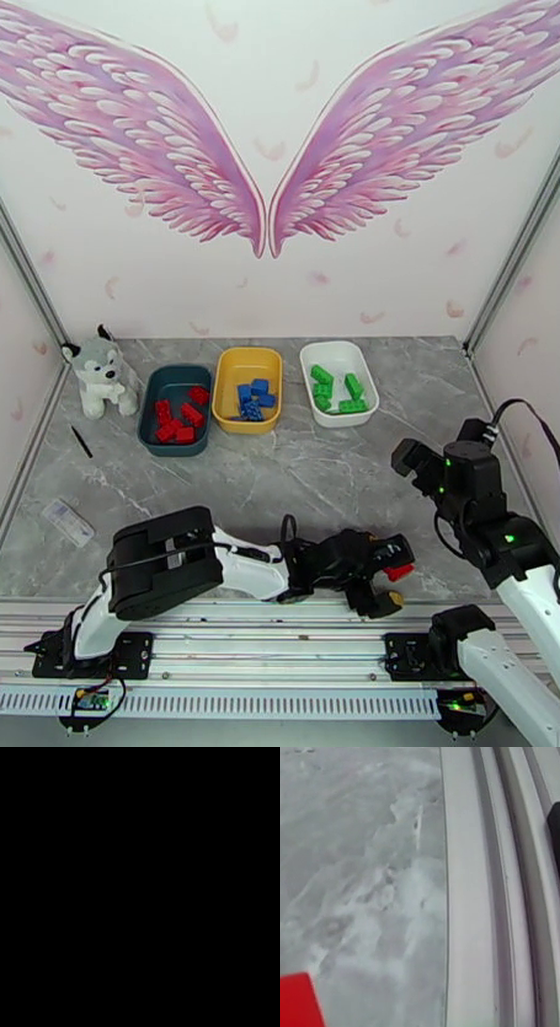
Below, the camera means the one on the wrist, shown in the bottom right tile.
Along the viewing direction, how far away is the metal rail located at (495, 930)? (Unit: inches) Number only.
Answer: 7.3
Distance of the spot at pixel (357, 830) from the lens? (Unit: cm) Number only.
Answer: 18.0
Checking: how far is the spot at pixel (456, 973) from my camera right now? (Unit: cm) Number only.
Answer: 16.4
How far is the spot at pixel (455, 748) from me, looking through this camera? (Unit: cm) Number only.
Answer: 25.8
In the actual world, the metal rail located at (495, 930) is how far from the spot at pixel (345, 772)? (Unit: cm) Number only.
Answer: 9.7
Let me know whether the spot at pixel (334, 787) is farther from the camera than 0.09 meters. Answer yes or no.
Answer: Yes.
